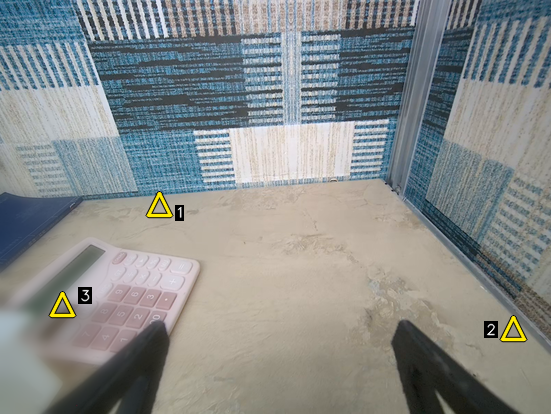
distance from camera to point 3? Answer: 23.4 centimeters
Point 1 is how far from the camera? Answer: 44.2 centimeters
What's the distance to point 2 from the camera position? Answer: 21.8 centimeters
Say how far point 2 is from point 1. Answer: 51.1 centimeters
